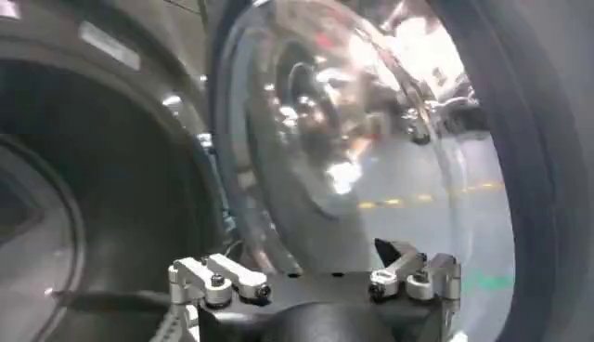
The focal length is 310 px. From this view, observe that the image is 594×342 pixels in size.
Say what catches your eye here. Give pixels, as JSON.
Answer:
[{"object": "bulging inner glass", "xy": [362, 158]}]

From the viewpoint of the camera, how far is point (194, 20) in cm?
53.2
